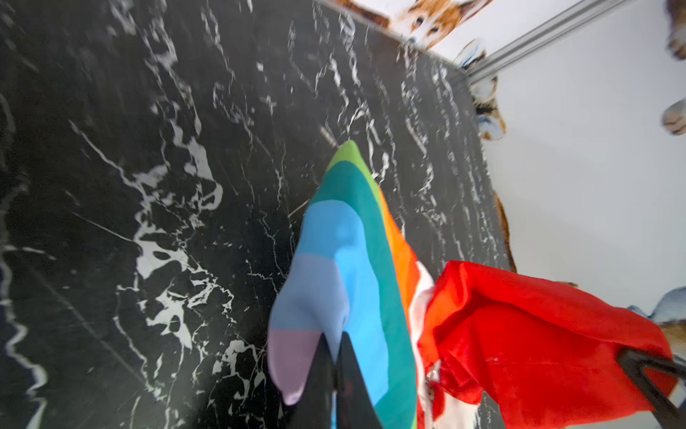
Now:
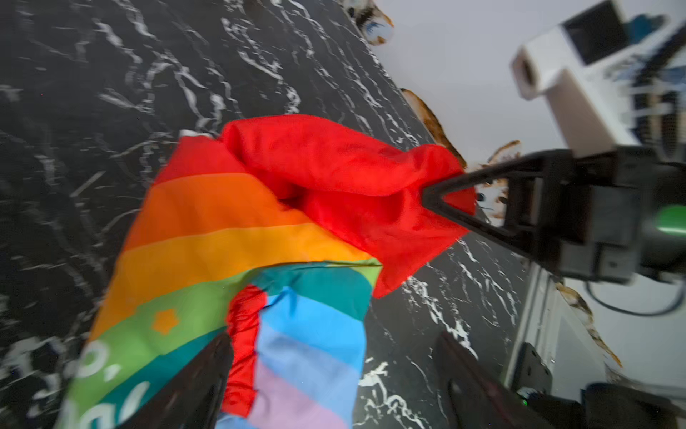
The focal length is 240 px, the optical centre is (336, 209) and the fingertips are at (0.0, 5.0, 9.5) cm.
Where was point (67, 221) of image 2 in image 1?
[280, 239]
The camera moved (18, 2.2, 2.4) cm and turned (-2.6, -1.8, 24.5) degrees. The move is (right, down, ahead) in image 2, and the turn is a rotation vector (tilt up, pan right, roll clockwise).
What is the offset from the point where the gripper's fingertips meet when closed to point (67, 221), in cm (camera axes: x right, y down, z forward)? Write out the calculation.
In image 1: (280, 239)
Lens distortion: small
Without the rotation = (280, 239) rotated by (2.6, 1.8, -24.5) degrees = (303, 247)
Parallax in x = 303 − 67 = 236 px
Pixels from centre = 303 − 336 = -33 px
Depth = (focal length × move right − pixels from centre × move ahead) / parallax = (240 × 18 − (-33) × 2.4) / 236 = (4320 − (-79.2)) / 236 = 4399.2 / 236 = 18.6 cm
Right of the camera = (x − centre x) × depth / focal length = (67 − 336) × 18.6 / 240 = -20.8 cm
Down from the camera = (y − centre y) × depth / focal length = (221 − 209) × 18.6 / 240 = 0.9 cm
From the fingertips = (right, down, depth) − fingertips = (-20.8, 0.9, 18.6) − (0.0, 5.0, 9.5) = (-20.8, -4.1, 9.1) cm
Between the fingers? no
